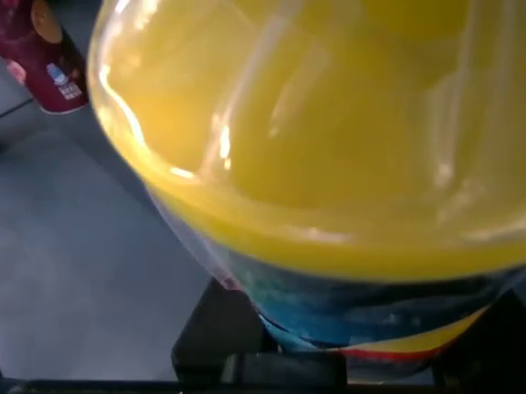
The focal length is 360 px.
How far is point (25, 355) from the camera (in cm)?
23.4
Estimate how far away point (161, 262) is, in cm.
27.1
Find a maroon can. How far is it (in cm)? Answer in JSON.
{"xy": [15, 25], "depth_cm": 30.4}
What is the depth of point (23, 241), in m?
0.288
